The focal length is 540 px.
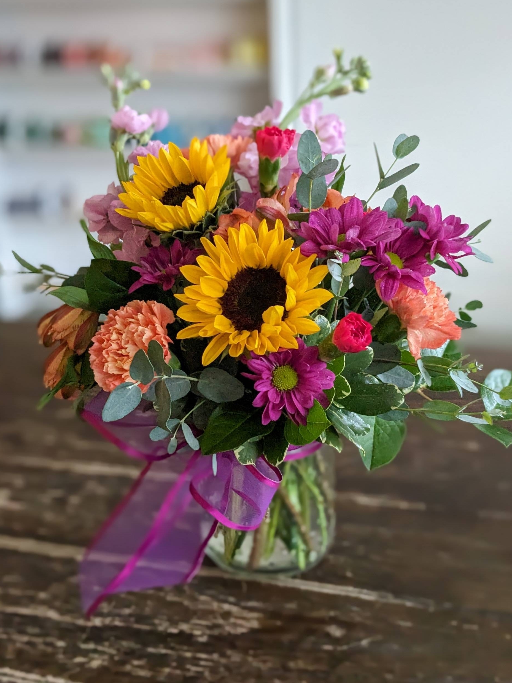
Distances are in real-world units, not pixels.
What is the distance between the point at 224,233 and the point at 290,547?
0.36m

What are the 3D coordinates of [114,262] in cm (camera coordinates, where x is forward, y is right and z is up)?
(40, -11, 6)

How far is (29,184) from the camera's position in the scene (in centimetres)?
255

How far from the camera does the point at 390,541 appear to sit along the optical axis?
63 cm

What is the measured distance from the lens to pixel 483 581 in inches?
22.7

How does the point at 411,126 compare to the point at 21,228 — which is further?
the point at 21,228

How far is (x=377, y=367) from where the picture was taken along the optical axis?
398 millimetres

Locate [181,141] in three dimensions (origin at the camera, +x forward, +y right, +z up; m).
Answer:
(2.16, -0.30, 0.80)

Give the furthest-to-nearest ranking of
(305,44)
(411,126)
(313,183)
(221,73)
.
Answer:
(221,73) > (305,44) > (411,126) > (313,183)

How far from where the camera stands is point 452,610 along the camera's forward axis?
0.55 meters

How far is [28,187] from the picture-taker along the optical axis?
2.55 metres

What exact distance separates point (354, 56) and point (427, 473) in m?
0.54

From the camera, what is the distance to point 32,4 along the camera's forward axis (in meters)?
2.27

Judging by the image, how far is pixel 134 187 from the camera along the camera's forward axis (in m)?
0.37

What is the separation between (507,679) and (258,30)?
7.64ft

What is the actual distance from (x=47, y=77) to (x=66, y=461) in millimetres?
2091

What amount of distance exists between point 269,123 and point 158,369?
10.4 inches

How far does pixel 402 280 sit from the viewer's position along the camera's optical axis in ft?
1.13

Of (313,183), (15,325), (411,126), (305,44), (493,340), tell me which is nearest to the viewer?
(313,183)

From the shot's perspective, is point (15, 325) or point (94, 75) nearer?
point (15, 325)

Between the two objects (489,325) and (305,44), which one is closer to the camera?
(305,44)

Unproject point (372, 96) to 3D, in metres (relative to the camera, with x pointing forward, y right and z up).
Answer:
(0.51, 0.11, 0.23)

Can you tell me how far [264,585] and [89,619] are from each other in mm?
181
